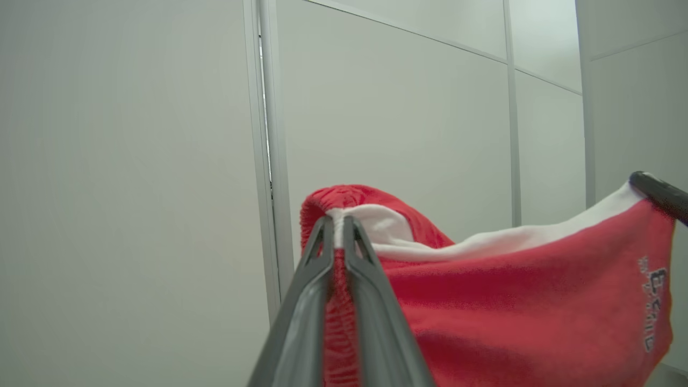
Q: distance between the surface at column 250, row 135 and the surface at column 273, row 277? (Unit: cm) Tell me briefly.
~32.9 cm
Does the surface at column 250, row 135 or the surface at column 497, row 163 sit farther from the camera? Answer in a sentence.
My answer is the surface at column 497, row 163.
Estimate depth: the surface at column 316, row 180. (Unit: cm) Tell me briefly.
66.5 cm from the camera.
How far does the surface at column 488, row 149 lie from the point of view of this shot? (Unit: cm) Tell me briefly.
106.1 cm from the camera.
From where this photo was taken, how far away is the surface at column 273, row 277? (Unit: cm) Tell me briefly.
Somewhere near 61.6 cm.
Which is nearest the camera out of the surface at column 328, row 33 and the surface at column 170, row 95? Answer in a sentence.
That would be the surface at column 170, row 95.
